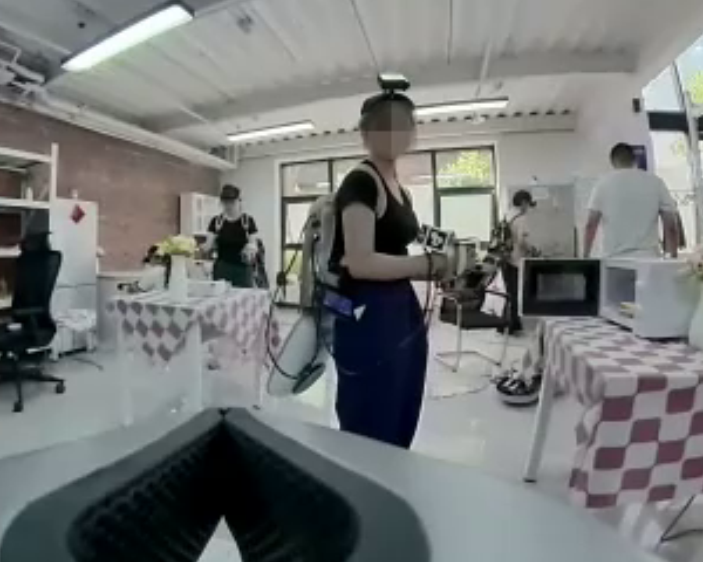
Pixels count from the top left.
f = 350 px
- the point at [165, 204] vs the point at [24, 366] closest: the point at [24, 366]
- the point at [94, 338] vs the point at [500, 151] closest: the point at [94, 338]
- the point at [512, 134] vs the point at [59, 19] closest: the point at [59, 19]
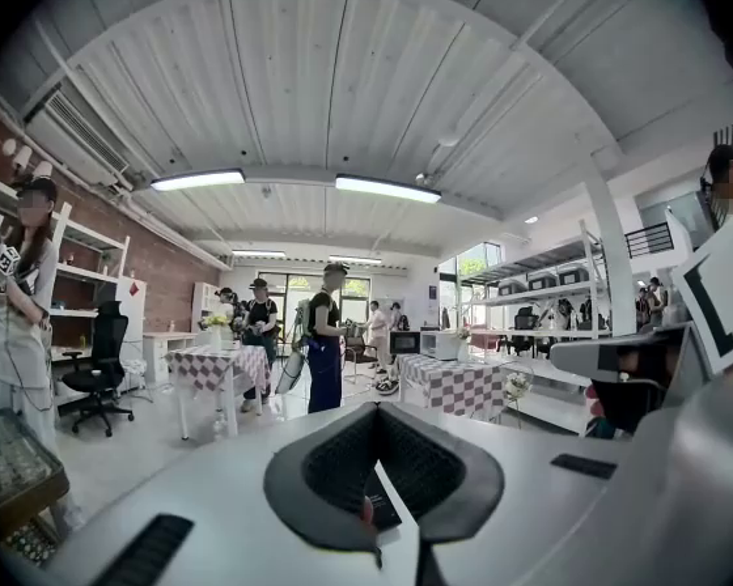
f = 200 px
- the point at [224, 151] vs the point at [401, 212] closest: the point at [224, 151]
- the point at [397, 209] vs the point at [236, 183] closest: the point at [236, 183]
- the point at [216, 229] vs the point at [513, 223] closest: the point at [513, 223]
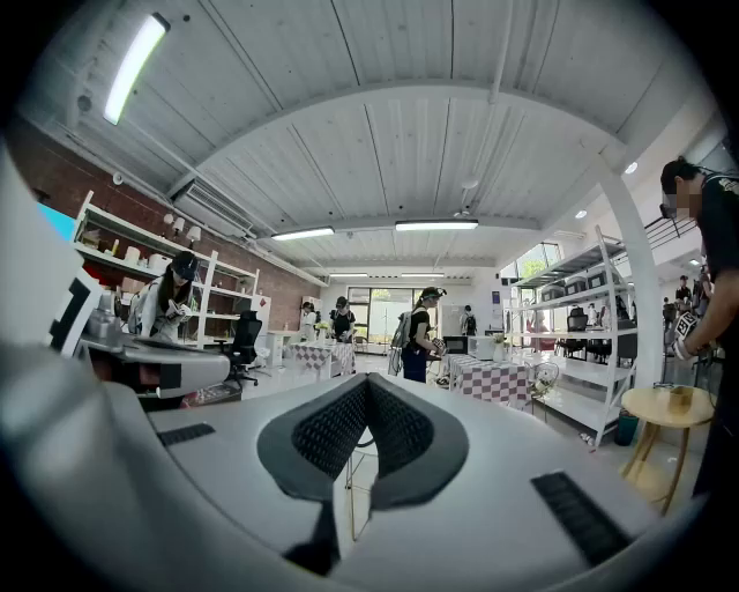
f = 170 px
- the point at [281, 211] vs the point at [456, 343] closest: the point at [456, 343]
- the point at [407, 222] vs the point at [341, 229] closest: the point at [407, 222]
- the point at [249, 261] vs the point at [262, 355] closest: the point at [262, 355]
